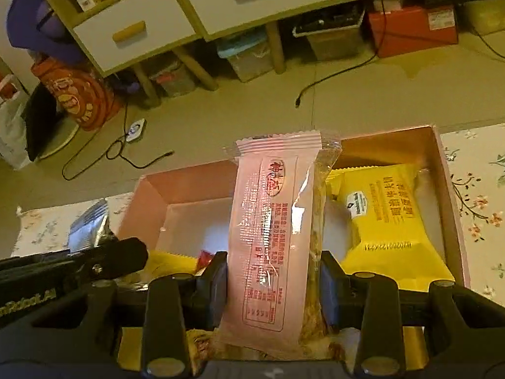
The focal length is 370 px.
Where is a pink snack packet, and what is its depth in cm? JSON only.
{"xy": [271, 224], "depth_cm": 13.0}
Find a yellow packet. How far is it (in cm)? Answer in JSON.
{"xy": [390, 244], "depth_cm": 17.8}
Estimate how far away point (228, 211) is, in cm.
31.0
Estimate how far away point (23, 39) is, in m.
0.929
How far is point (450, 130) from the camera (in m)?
0.684
